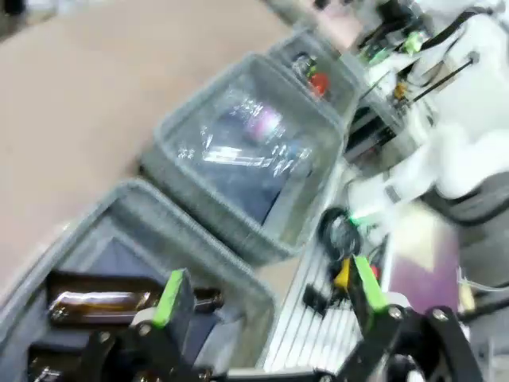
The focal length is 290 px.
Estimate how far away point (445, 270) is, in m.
0.917
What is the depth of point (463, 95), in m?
2.276
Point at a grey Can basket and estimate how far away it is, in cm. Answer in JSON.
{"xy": [276, 240], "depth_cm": 31.1}
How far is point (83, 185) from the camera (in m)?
0.302
